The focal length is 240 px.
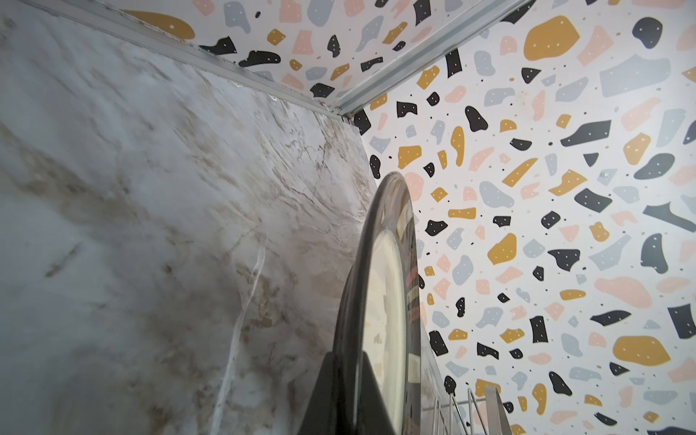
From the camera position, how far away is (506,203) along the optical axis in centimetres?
45.2

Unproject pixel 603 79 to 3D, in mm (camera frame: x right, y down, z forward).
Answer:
(389, -210, 367)

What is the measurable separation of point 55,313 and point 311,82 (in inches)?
16.56

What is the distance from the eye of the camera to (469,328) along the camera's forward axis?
20.70 inches

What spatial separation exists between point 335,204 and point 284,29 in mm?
210

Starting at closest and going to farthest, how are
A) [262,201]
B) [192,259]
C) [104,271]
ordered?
1. [104,271]
2. [192,259]
3. [262,201]

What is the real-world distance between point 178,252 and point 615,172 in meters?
0.585

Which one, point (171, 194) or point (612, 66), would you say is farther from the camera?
point (612, 66)

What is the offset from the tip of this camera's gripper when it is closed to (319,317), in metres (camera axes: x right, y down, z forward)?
(-0.023, 0.029, 0.144)

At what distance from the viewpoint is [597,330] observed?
0.432 metres

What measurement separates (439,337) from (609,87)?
1.655 feet

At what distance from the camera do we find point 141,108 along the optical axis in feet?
0.520

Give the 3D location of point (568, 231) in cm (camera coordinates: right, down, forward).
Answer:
(39.0, 0.2, 42.1)

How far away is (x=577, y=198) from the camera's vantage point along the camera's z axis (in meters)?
0.407

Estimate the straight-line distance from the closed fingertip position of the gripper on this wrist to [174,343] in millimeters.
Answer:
106

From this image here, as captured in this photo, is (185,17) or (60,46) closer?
(60,46)

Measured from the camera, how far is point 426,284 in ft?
1.792

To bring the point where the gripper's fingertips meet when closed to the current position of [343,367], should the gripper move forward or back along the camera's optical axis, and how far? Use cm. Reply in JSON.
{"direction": "back", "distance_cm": 2.1}

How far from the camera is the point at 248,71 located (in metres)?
0.336

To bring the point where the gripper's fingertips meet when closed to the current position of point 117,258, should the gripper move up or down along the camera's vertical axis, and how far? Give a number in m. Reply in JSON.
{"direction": "up", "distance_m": 0.037}

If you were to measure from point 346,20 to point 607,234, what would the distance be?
1.683 ft

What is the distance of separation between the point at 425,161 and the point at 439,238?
0.153 m

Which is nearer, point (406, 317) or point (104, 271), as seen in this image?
point (104, 271)

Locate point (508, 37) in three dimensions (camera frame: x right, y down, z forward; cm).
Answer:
(27.1, -29.6, 40.2)

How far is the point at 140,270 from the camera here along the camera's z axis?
0.135 metres

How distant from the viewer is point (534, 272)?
1.492 ft

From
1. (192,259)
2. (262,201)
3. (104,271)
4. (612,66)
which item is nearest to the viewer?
(104,271)
